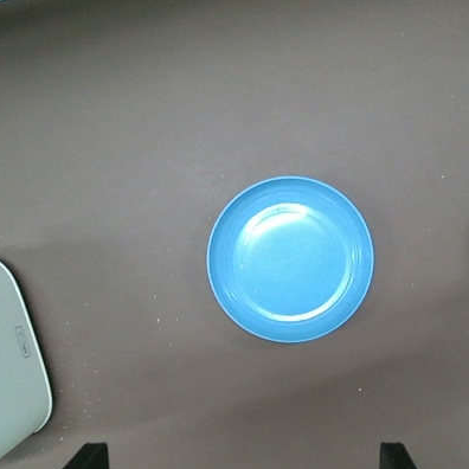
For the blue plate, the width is 19.7 centimetres.
